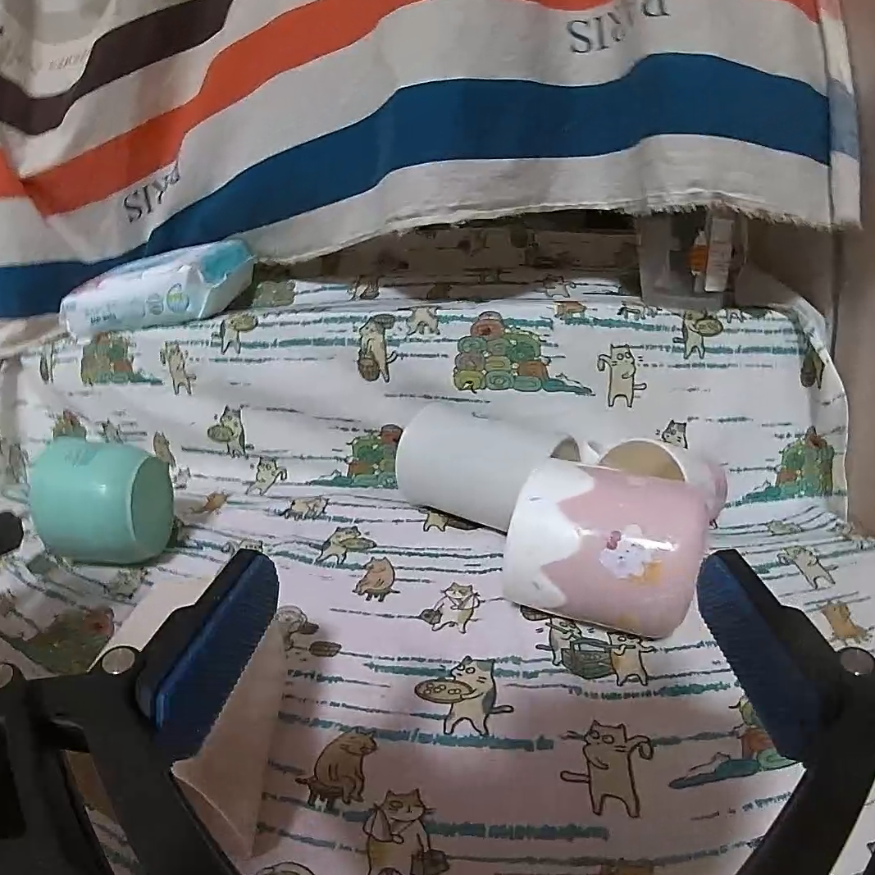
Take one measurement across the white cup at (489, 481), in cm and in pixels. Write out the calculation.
True size: about 7.3 cm
Opposite edges: (479, 524), (504, 422)
Size in pixels = sqrt((504 - 479)^2 + (524 - 422)^2) = 105 px
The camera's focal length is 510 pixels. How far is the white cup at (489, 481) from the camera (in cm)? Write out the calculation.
Distance = focal length * true size / size in pixels = 510 * 7.3 / 105 = 35.5 cm
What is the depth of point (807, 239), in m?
0.396
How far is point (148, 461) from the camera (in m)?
0.287
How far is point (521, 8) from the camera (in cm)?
31.3
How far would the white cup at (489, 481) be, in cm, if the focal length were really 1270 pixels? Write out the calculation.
Distance = focal length * true size / size in pixels = 1270 * 7.3 / 105 = 88.3 cm
